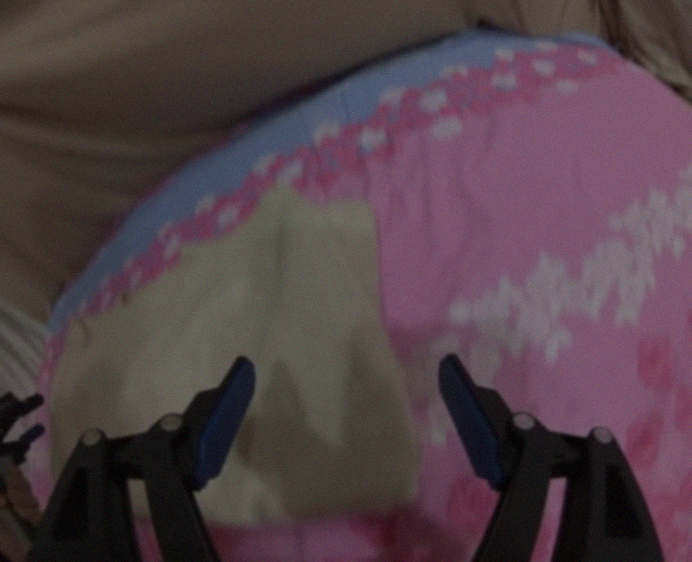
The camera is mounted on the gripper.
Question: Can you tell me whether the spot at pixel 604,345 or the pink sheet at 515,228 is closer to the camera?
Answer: The closer one is the spot at pixel 604,345.

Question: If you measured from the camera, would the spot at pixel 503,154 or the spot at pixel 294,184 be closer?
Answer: I'd say the spot at pixel 503,154.

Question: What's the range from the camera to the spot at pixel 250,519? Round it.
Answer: Estimated at 0.15 meters.

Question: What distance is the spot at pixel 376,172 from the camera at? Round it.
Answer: Somewhere near 0.28 meters.

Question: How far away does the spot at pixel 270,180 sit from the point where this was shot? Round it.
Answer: The camera is 0.35 meters from the spot at pixel 270,180.

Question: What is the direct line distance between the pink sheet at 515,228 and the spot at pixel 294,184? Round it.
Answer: Somewhere around 0.23 meters.

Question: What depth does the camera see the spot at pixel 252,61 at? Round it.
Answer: It's about 0.36 meters away.

